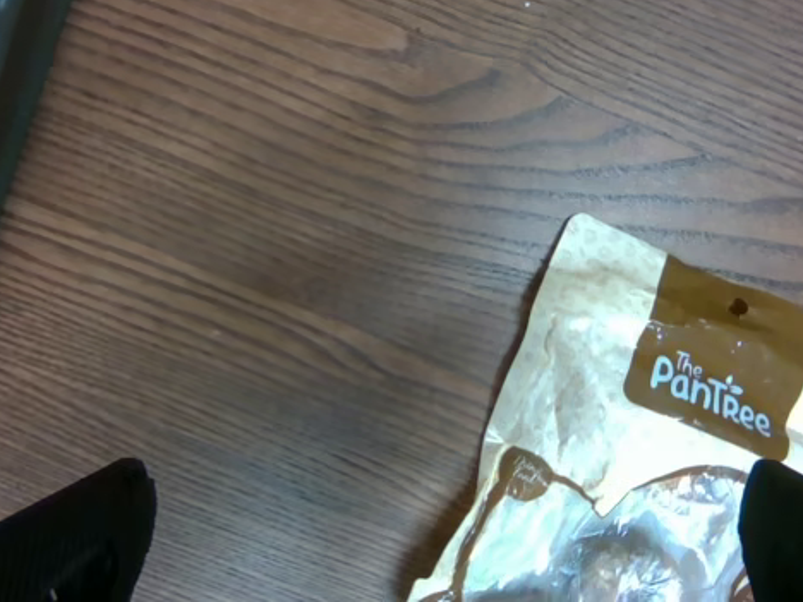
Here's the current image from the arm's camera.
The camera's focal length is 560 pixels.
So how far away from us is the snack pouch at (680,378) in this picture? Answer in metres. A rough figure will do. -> 0.22 meters
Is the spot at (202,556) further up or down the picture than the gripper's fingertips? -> Down
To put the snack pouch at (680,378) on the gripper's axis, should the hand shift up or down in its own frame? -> Down
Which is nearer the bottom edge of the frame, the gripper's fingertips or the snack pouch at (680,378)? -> The gripper's fingertips
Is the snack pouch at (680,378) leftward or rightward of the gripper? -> Right
